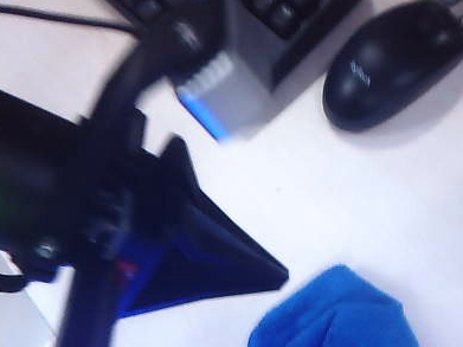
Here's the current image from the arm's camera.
Quick check: width of the black mouse near 404,50?
0.060m.
What's the end-to-end length of the black mouse near 404,50?
0.106m.
How far is the keyboard near 285,10 from me, looking through this camera?
0.372m.
